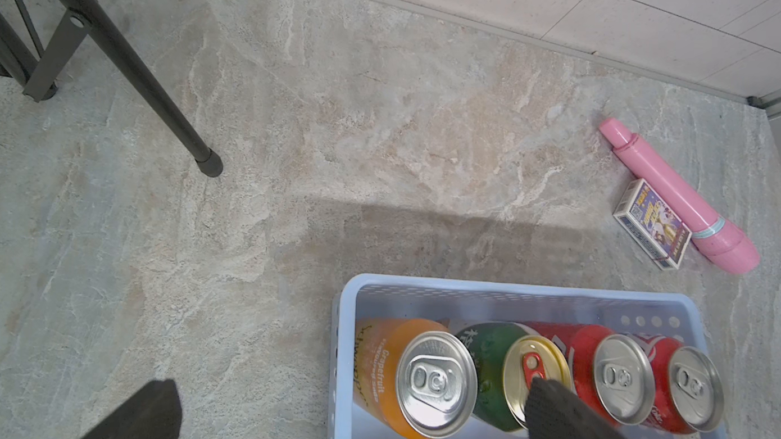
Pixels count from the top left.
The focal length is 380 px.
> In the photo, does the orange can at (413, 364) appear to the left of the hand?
No
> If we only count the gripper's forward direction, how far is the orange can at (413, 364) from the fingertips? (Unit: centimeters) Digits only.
8.5
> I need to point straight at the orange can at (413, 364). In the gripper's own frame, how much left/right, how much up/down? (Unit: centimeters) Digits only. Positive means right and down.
3.4, 9.9
